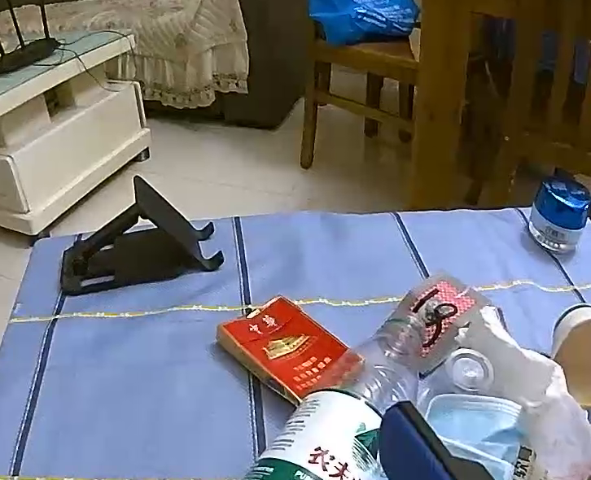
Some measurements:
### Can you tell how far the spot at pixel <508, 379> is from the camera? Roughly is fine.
Roughly 29 cm

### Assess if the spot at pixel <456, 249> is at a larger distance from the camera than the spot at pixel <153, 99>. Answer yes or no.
No

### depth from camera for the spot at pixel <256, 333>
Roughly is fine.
Roughly 36 cm

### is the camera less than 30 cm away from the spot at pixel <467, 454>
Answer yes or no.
Yes

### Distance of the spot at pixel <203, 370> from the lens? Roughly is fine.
Roughly 35 cm

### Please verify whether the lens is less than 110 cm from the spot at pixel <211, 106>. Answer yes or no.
No

